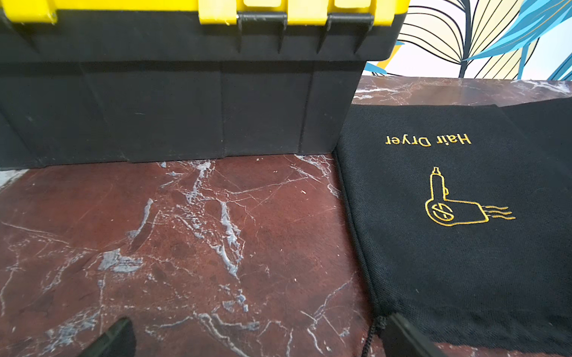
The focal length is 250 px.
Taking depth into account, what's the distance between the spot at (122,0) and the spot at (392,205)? 24.3 centimeters
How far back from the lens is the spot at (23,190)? 20.1 centimeters
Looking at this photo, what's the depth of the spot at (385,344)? 9.8 centimeters
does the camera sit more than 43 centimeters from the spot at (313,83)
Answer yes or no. No
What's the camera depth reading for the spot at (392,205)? 23.9 centimeters
